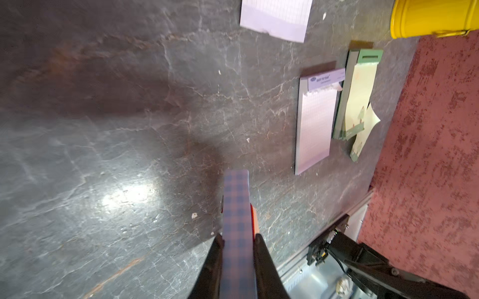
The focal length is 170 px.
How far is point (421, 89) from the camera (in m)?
0.504
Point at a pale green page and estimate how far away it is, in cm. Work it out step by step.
Pixel: (371, 119)
Edges: (350, 157), (374, 113)
Apparent size = sqrt((374 - 350)^2 + (157 - 113)^2) = 50 px
Real size ≈ 12.1 cm
Distance = focal length * real size / apparent size = 170 * 12.1 / 50 = 41.1 cm
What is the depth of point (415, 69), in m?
0.507
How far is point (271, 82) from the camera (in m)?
0.200
